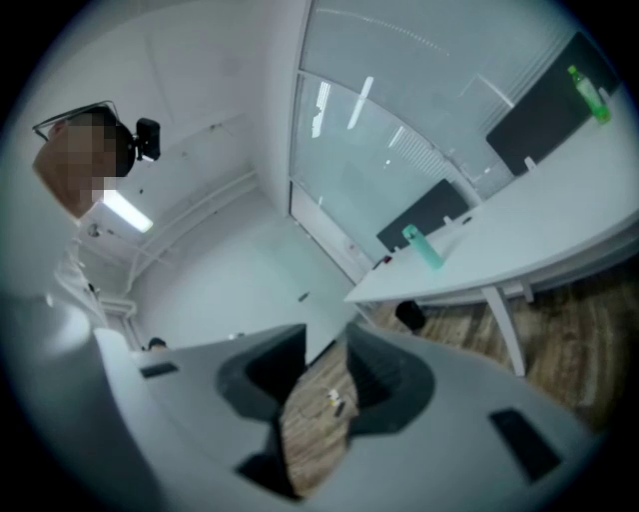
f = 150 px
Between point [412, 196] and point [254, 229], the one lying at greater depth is point [254, 229].
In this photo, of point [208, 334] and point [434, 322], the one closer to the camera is point [434, 322].
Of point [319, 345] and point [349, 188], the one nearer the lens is point [349, 188].
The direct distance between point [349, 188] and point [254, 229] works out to 2.20 metres.
